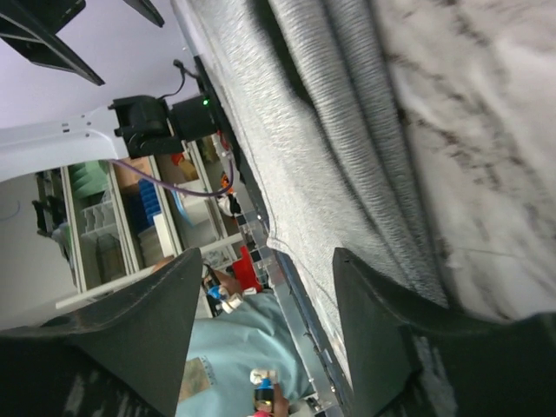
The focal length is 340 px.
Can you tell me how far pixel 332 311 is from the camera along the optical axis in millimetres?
244

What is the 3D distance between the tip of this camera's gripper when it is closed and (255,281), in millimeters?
1058

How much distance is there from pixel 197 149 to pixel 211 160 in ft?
0.603

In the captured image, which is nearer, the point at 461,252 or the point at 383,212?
the point at 461,252

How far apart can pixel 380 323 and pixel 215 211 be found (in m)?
2.336

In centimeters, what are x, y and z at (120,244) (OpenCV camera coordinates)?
(-111.3, 23.8, 236.0)

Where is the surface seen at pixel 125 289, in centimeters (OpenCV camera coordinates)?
(-4.5, 2.3, 9.9)

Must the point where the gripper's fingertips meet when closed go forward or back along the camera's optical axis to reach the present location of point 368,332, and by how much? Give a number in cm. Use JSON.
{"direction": "back", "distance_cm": 5.6}

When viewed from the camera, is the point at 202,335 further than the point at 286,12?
Yes

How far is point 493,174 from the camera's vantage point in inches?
2.36

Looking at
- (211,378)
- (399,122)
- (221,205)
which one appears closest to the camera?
(399,122)

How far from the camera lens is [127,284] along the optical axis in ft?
7.077

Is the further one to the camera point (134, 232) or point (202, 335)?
point (134, 232)

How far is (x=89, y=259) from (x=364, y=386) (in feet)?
8.671

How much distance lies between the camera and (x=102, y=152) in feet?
1.587

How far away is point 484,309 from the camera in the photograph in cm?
7.7

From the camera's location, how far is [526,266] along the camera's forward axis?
6.0 centimetres

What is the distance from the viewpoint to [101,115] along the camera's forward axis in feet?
1.549

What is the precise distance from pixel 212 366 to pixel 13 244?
2.299m

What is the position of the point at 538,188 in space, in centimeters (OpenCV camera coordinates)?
(4.0, -0.3, 5.2)

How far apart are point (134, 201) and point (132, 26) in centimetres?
210.1

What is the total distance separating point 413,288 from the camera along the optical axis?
10.2 cm

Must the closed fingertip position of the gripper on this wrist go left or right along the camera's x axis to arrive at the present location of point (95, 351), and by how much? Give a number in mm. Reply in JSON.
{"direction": "left", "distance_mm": 30}

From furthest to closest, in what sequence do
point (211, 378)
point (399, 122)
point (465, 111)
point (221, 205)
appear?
point (221, 205)
point (211, 378)
point (399, 122)
point (465, 111)

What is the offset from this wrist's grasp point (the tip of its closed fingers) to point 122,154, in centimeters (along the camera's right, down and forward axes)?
(-22.4, -10.1, 34.4)

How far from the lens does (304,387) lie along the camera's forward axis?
1093 millimetres

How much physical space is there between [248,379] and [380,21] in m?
1.171
